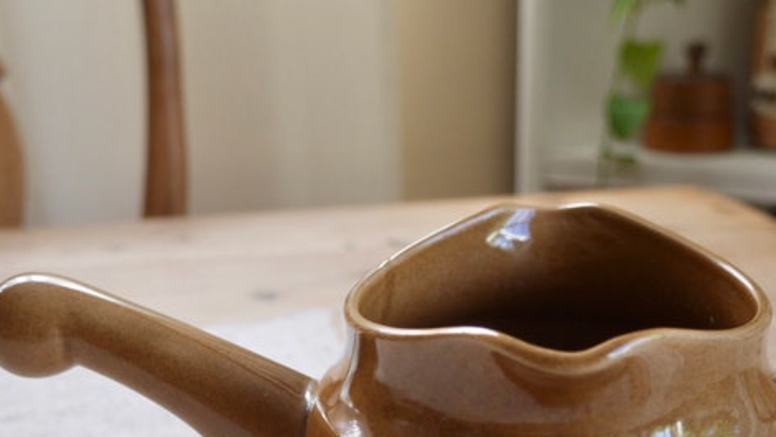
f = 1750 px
Looking through the camera, the pot's long handle is about 40.3 centimetres away.
The actual distance between the pot's long handle at (x=162, y=373) and the rounded handle end at (x=27, y=325) is close to 3.3 centimetres.
